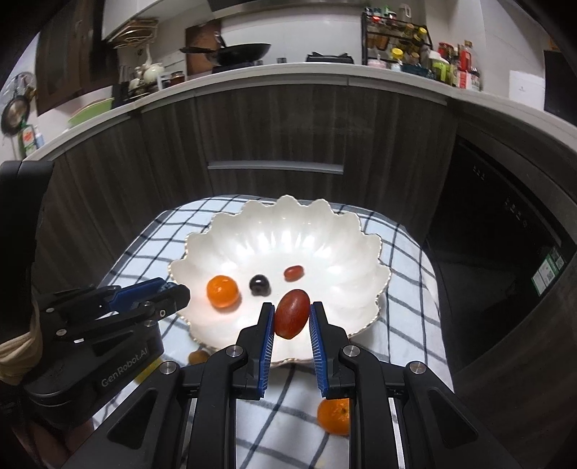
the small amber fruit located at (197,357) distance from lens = 0.215 meters
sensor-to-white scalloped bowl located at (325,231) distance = 0.356 meters
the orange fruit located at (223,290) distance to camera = 0.269 meters
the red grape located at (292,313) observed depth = 0.113 meters
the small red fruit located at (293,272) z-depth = 0.314 meters
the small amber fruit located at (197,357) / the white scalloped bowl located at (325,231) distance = 0.263 meters
